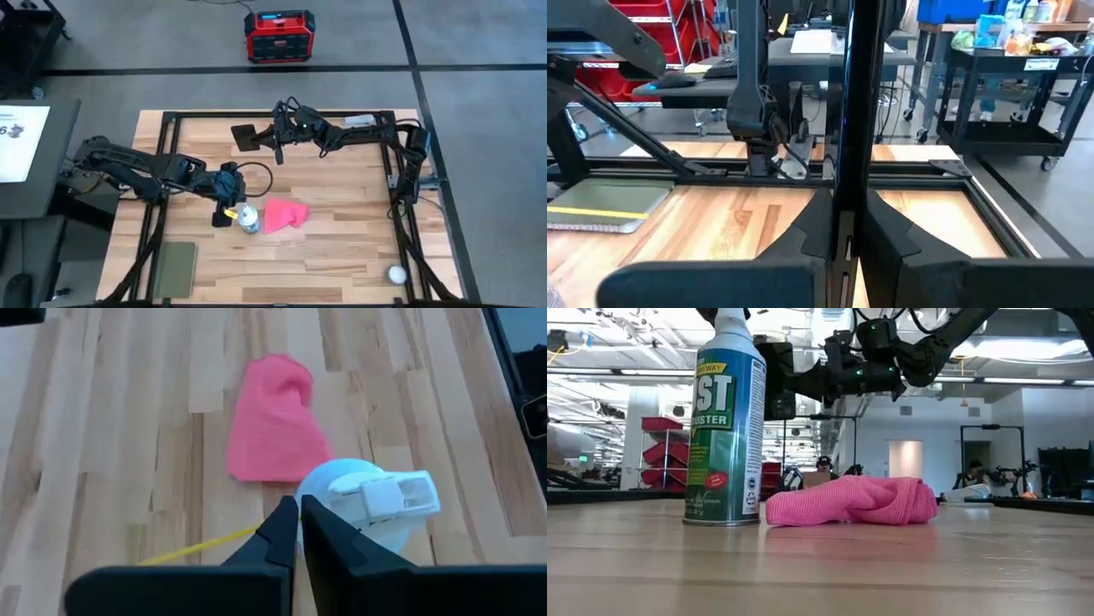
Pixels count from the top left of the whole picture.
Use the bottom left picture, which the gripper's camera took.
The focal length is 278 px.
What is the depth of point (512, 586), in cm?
3.4
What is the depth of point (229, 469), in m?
0.309
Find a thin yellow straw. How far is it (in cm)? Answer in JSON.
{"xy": [196, 548], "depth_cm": 29.6}
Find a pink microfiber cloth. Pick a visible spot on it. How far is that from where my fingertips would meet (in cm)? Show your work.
Where the fingertips would meet: at (301, 512), depth ≈ 11.0 cm
Pink microfiber cloth: at (274, 427), depth ≈ 29.9 cm
Ahead = object depth - fingertip depth = 29.9 - 11.0 = 18.9 cm
Right of the fingertips ≈ -1.2 cm
Down from the fingertips ≈ -5.8 cm
Distance = √(ahead² + right² + down²) = √(18.9² + (-1.2)² + (-5.8)²) = 19.8 cm
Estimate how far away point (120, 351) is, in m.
0.370
